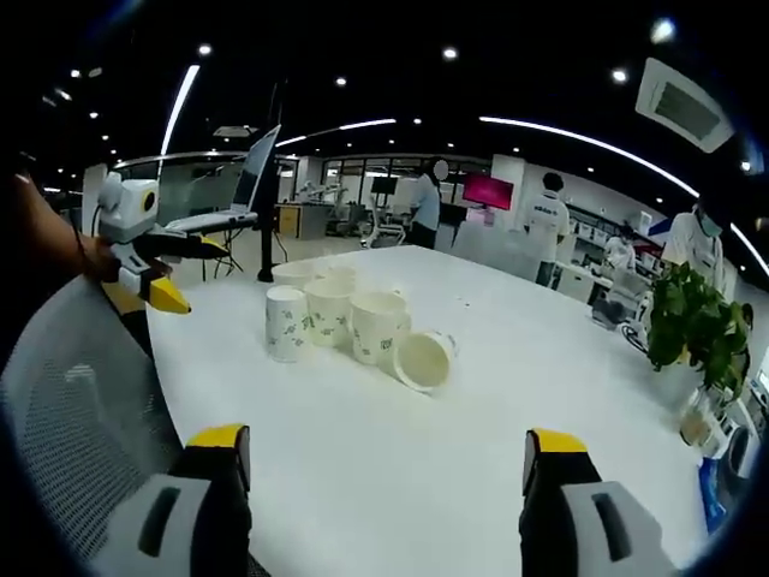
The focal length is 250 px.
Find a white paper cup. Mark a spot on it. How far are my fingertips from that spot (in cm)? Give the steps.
Where the fingertips would meet: at (405, 409), depth ≈ 12.8 cm
White paper cup: at (329, 293), depth ≈ 33.6 cm
Ahead = object depth − fingertip depth = 33.6 − 12.8 = 20.8 cm
Right of the fingertips ≈ -8.5 cm
Down from the fingertips ≈ -7.2 cm
Total distance = √(ahead² + right² + down²) = √(20.8² + (-8.5)² + (-7.2)²) = 23.6 cm
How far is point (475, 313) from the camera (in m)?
0.569
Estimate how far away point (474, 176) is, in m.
2.754
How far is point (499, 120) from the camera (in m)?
2.721
